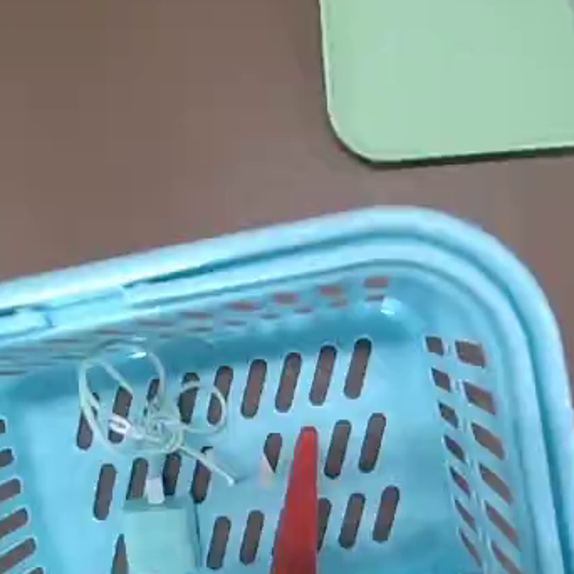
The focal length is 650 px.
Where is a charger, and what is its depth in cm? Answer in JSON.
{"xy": [161, 539], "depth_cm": 39.4}
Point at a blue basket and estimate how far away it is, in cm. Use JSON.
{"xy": [522, 398], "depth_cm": 22.2}
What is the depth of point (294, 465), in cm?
39.4
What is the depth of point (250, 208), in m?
0.39
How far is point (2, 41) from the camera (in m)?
0.39
